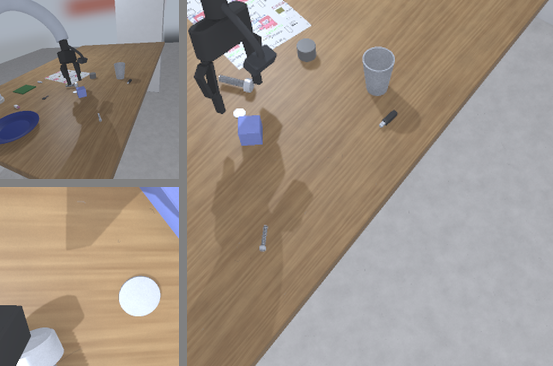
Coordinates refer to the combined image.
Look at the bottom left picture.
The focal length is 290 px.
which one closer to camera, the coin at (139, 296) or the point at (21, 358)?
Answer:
the point at (21, 358)
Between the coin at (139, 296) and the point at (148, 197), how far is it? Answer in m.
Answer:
0.057 m
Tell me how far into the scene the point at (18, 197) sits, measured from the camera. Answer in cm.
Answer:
15.9 cm
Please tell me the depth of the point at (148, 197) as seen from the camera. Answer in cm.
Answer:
15.4 cm
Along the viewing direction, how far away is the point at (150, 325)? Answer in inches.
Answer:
7.0 in
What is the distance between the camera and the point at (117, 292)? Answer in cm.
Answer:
17.3 cm
